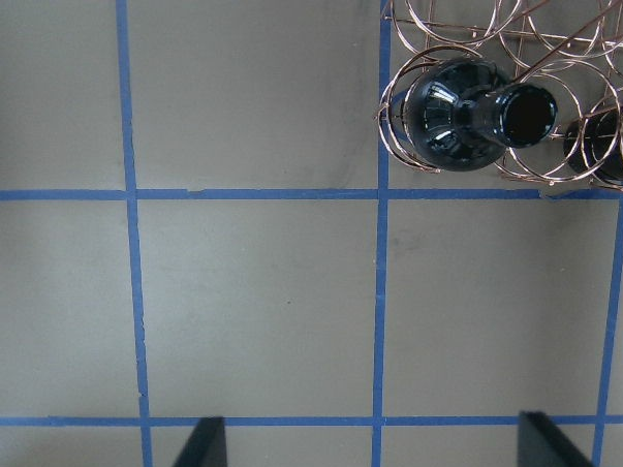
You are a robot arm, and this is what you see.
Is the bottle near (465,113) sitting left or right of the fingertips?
Right

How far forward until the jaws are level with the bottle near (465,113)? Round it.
0.11 meters

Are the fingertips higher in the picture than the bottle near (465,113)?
No

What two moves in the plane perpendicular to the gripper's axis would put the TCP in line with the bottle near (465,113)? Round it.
0.06 meters to the right, 0.12 meters up

